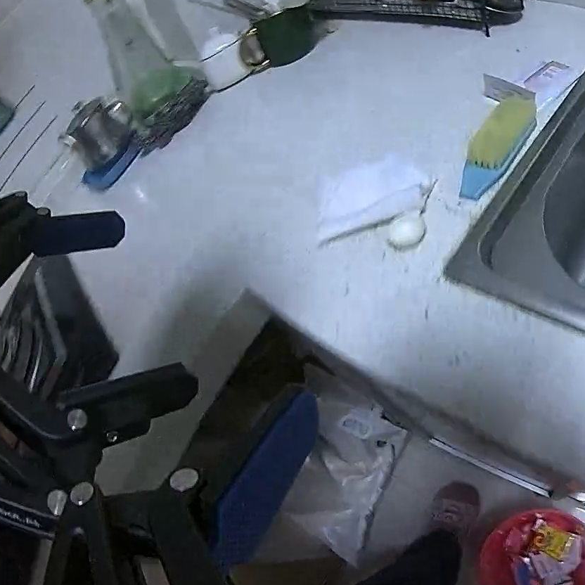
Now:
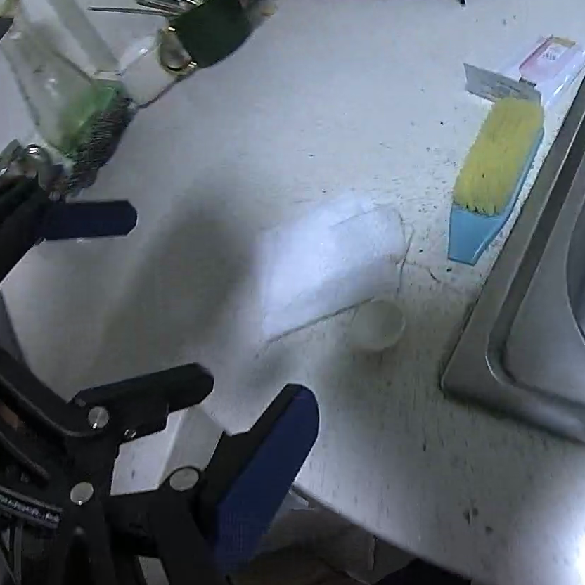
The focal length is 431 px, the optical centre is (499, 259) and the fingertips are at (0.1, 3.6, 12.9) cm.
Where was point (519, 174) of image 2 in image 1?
[514, 145]
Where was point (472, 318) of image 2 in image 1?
[472, 232]
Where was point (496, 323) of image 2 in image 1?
[487, 234]
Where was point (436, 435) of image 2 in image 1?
[436, 306]
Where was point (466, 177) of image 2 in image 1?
[476, 143]
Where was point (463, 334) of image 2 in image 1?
[464, 241]
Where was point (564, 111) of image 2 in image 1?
[554, 110]
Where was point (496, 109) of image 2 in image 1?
[502, 104]
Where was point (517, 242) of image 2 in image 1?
[508, 186]
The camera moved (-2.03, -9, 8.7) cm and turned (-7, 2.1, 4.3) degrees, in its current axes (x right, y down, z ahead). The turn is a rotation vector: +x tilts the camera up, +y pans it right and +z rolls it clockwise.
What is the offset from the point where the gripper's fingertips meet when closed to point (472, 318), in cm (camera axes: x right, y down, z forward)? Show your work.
Same point in image 1: (472, 232)
Lens distortion: small
Without the rotation = (472, 232) rotated by (7, -2.1, -4.3) degrees = (452, 181)
Parallax in y = 181 - 318 = -137 px
Pixels from centre = 181 - 259 = -78 px
Depth = (focal length * move down - pixels from centre * move ahead) / parallax = (431 * (-9) - (-78) * 8.7) / (-137) = (-3879 - (-678.6)) / (-137) = -3200.4 / (-137) = 23.4 cm
Right of the camera = (x - centre x) * depth / focal length = (472 - 499) * 23.4 / 431 = -1.5 cm
Down from the camera = (y - centre y) * depth / focal length = (318 - 259) * 23.4 / 431 = 3.2 cm
Offset = (right, down, depth) - fingertips = (-1.5, 3.2, 23.4) - (0.1, 3.6, 12.9) = (-1.6, -0.4, 10.5) cm
Between the fingers? no
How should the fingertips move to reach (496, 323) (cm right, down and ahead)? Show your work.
Same point in image 1: (487, 234)
Lens distortion: small
Without the rotation = (487, 234) rotated by (7, -2.1, -4.3) degrees = (467, 182)
Parallax in y = 182 - 323 = -141 px
Pixels from centre = 182 - 259 = -77 px
Depth = (focal length * move down - pixels from centre * move ahead) / parallax = (431 * (-9) - (-77) * 8.7) / (-141) = (-3879 - (-669.9)) / (-141) = -3209.1 / (-141) = 22.8 cm
Right of the camera = (x - centre x) * depth / focal length = (496 - 499) * 22.8 / 431 = -0.2 cm
Down from the camera = (y - centre y) * depth / focal length = (323 - 259) * 22.8 / 431 = 3.4 cm
Offset = (right, down, depth) - fingertips = (-0.2, 3.4, 22.8) - (0.1, 3.6, 12.9) = (-0.3, -0.2, 9.9) cm
Between the fingers? no
